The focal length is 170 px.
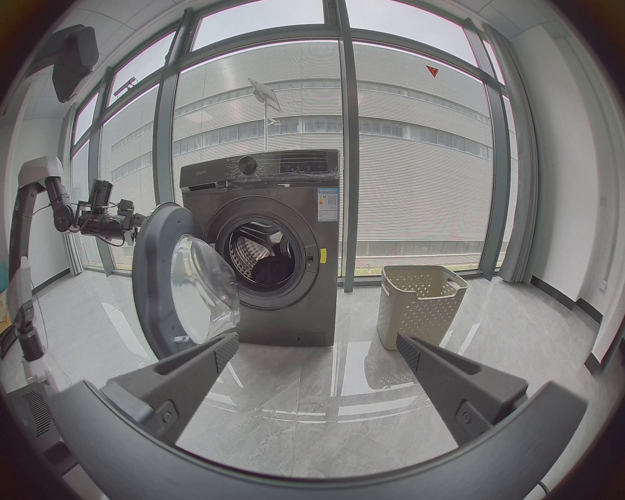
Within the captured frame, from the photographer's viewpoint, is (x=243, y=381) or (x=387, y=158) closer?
(x=243, y=381)

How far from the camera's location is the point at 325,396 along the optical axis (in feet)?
1.646

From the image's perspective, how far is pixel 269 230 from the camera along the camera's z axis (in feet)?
1.962

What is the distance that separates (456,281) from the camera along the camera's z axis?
0.648 metres

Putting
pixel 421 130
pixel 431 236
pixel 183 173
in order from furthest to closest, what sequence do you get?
pixel 431 236 → pixel 421 130 → pixel 183 173

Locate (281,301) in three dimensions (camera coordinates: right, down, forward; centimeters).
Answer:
(-12.8, 20.6, 64.9)

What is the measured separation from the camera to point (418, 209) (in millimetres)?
1115

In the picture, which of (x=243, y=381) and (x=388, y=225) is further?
(x=388, y=225)

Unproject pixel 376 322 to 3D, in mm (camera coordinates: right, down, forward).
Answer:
(358, 411, 882)

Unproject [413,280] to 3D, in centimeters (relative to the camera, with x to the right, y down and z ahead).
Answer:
(52.1, 16.1, 80.1)

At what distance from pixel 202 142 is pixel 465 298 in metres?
2.319

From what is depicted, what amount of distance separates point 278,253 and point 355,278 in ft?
2.586

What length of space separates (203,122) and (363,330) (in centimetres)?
179.1

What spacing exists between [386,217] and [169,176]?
1.737 m

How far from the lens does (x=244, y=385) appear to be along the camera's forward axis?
531 mm

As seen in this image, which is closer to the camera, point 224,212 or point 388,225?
point 224,212

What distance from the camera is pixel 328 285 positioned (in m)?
0.619

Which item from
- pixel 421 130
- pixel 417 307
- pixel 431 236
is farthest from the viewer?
pixel 431 236

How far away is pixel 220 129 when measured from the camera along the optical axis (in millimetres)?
985

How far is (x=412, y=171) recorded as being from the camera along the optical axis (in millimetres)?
1026

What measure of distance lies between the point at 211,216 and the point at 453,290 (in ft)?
3.569

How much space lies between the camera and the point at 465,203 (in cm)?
109.1

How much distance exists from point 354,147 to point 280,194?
26.60 inches
